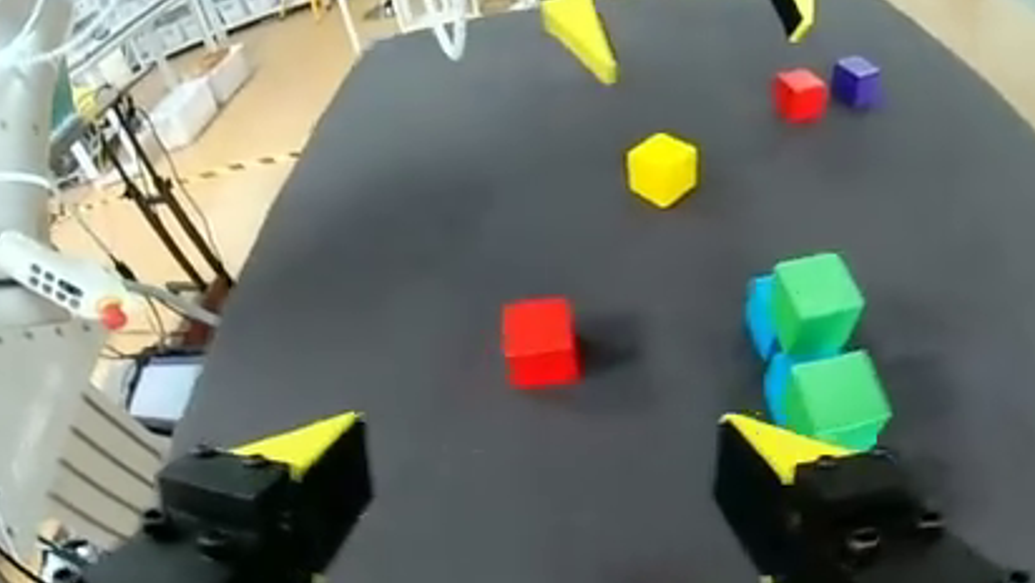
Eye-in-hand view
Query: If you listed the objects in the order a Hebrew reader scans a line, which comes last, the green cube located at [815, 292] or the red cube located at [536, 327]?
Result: the red cube
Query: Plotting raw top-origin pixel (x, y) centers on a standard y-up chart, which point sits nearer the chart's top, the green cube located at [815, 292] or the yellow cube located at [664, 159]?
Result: the green cube
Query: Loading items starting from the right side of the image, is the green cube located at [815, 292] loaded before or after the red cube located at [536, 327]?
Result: before
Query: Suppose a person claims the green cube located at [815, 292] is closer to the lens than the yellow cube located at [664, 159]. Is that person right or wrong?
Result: right
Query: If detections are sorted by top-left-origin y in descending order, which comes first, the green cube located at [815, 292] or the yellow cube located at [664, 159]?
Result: the green cube
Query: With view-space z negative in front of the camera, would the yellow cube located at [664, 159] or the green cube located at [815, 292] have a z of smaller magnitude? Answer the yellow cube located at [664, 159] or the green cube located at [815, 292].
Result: the green cube
